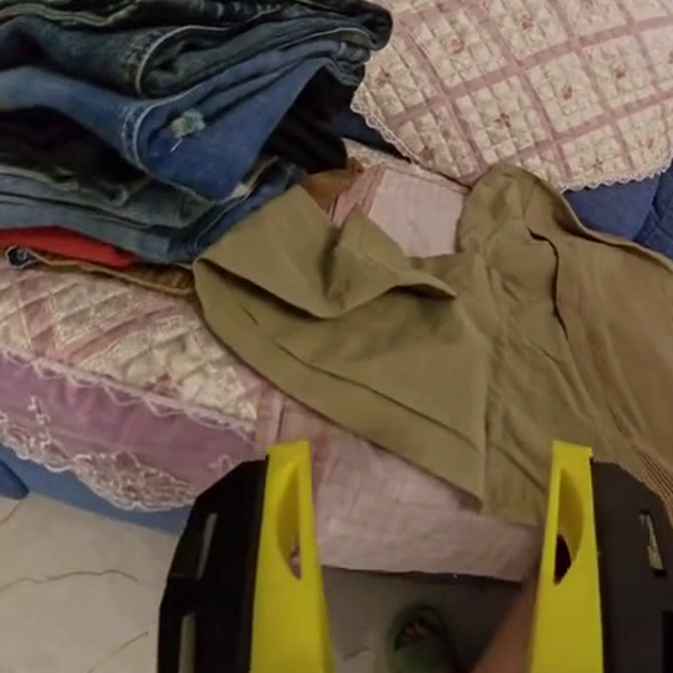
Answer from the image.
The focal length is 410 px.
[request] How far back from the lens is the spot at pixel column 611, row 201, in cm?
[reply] ~137.6 cm
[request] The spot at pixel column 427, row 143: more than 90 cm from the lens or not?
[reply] yes
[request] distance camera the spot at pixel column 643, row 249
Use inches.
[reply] ~54.1 in
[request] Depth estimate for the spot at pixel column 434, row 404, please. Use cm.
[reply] ~65.6 cm
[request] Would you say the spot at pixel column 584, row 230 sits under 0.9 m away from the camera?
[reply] no
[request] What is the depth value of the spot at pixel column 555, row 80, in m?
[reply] ~1.225 m
